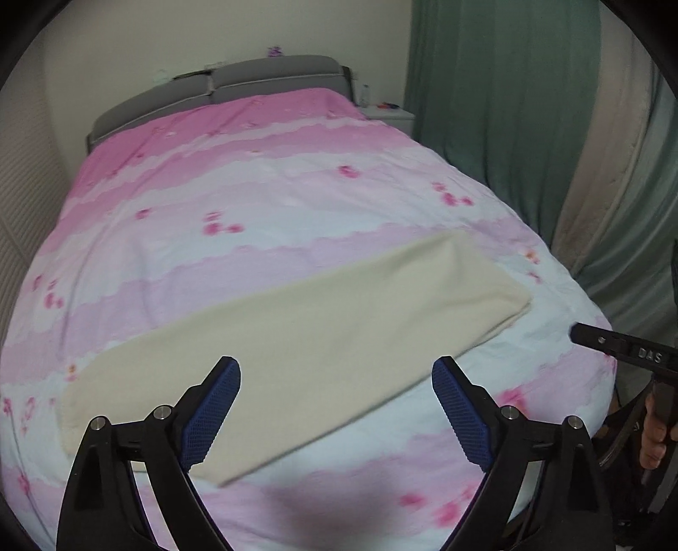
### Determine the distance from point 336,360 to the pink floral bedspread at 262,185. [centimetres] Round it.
47

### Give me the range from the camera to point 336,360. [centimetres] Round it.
36

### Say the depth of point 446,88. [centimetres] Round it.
125

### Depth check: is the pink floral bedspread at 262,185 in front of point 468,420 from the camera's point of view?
No.

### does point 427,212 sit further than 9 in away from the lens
Yes.

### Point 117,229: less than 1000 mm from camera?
Yes.

